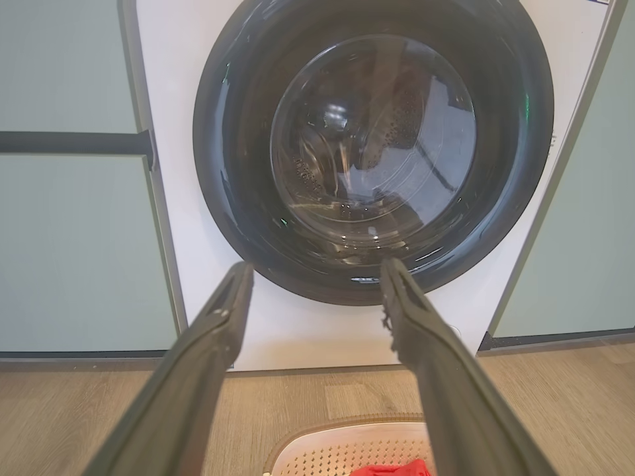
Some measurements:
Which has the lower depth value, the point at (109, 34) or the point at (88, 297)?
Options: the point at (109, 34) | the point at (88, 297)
the point at (109, 34)
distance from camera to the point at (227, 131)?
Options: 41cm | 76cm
41cm
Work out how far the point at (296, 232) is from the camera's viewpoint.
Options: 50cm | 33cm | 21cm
50cm
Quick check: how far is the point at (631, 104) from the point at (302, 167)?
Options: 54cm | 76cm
54cm
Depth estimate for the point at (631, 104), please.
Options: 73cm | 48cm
48cm
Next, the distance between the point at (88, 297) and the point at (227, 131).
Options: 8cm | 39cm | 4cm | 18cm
39cm
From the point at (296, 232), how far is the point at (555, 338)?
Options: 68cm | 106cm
68cm
